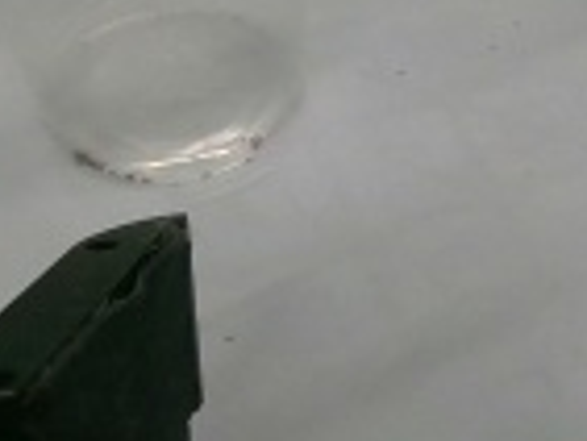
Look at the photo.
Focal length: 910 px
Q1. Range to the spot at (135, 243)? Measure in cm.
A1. 9.6

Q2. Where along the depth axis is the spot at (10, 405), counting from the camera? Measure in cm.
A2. 6.9

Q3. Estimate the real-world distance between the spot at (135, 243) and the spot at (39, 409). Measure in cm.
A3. 2.9

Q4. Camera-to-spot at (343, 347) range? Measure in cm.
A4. 14.9

